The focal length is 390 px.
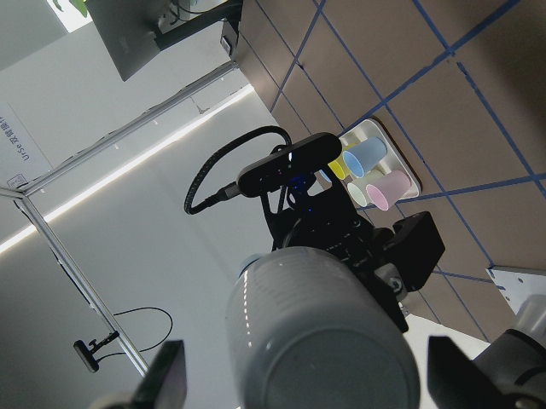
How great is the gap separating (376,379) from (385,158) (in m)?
0.89

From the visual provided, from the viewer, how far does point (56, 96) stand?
2.36m

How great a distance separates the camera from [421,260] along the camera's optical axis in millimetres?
219

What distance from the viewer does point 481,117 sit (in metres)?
0.63

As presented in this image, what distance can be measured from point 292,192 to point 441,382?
0.18 m

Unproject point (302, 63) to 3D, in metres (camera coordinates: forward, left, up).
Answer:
(1.056, -0.066, 0.372)

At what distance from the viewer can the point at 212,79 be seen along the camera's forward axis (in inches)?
58.09

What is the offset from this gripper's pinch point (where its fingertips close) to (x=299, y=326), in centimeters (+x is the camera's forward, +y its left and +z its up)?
(-2.7, 0.4, 1.8)

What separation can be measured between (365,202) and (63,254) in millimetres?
1039

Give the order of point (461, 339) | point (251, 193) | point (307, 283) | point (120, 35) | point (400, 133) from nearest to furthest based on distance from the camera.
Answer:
point (307, 283), point (251, 193), point (400, 133), point (120, 35), point (461, 339)

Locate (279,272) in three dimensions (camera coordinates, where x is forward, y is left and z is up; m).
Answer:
(0.173, -0.001, -0.031)

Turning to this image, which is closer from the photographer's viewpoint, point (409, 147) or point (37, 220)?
point (409, 147)

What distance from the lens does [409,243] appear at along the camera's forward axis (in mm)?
220

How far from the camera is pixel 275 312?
0.468 feet

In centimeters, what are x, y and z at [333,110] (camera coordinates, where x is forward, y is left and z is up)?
(106.8, -15.0, 24.9)

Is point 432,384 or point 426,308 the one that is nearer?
point 432,384

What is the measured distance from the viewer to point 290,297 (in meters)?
0.15

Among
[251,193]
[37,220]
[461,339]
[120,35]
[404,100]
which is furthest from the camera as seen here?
[37,220]

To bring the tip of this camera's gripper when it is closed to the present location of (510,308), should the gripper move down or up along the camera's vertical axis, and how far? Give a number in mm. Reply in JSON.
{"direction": "down", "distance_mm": 176}

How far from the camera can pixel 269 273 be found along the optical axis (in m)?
0.18

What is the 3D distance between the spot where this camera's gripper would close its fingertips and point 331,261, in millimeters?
44

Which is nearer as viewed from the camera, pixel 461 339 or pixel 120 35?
pixel 120 35

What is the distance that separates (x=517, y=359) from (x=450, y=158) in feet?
1.24

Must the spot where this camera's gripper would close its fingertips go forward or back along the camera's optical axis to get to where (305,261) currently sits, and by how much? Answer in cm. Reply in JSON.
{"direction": "forward", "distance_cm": 2.2}

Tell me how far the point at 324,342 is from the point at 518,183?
0.65 metres

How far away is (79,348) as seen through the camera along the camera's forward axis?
1.28m

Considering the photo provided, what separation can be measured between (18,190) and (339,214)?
1.48 metres
